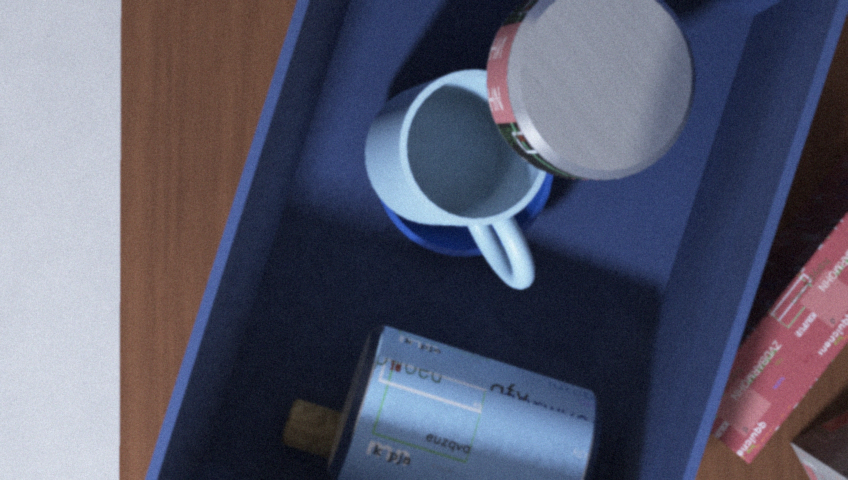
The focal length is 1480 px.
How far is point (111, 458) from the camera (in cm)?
134.0
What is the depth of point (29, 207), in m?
1.335
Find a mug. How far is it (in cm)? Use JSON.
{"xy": [454, 168], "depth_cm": 71.0}
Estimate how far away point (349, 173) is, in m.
0.730
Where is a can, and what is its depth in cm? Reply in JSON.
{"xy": [459, 418], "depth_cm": 64.2}
